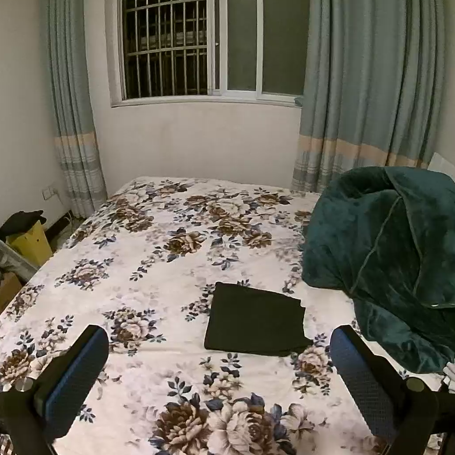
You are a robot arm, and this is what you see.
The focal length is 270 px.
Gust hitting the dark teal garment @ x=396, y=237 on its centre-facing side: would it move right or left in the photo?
right
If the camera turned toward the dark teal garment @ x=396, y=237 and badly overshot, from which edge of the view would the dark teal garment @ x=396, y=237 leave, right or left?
left
